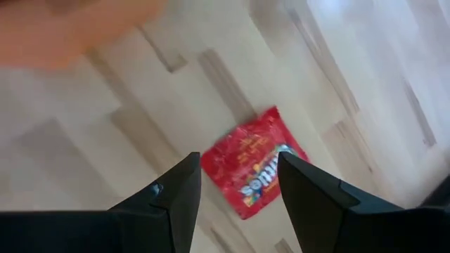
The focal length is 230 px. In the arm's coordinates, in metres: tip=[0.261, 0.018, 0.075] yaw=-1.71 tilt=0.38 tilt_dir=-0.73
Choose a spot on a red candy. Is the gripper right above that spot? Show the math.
Red candy: pixel (240, 161)
Spot straight below the gripper: (214, 141)
Gap right in the picture ≈ 0.022 m
Gap up in the picture ≈ -0.017 m
Picture right, in the arm's axes = (cos(yaw), sin(yaw)) = (cos(-1.71), sin(-1.71)) = (-0.139, -0.990)
Picture up, in the arm's axes = (-sin(yaw), cos(yaw)) = (0.990, -0.139)
Move = gap right × picture right + gap up × picture up = 0.022 × (-0.139, -0.990) + (-0.017) × (0.990, -0.139) = (-0.020, -0.019) m
Target = tip + move = (0.261, 0.018) + (-0.020, -0.019) = (0.241, -0.001) m
Distance to move = √((-0.020)² + (-0.019)²) = 0.028 m
Lined up (within 0.02 m)? 0.028 ≥ 0.02, so no
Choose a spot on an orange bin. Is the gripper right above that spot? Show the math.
Orange bin: pixel (50, 28)
Spot straight below the gripper: (214, 141)
Gap right in the picture ≈ -0.119 m
Gap up in the picture ≈ 0.084 m
Picture right, in the arm's axes = (cos(yaw), sin(yaw)) = (cos(-1.71), sin(-1.71)) = (-0.139, -0.990)
Picture up, in the arm's axes = (-sin(yaw), cos(yaw)) = (0.990, -0.139)
Move = gap right × picture right + gap up × picture up = -0.119 × (-0.139, -0.990) + 0.084 × (0.990, -0.139) = (0.100, 0.106) m
Target = tip + move = (0.261, 0.018) + (0.100, 0.106) = (0.361, 0.124) m
Distance to move = √(0.100² + 0.106²) = 0.146 m
Lined up (within 0.02 m)? 0.146 ≥ 0.02, so no
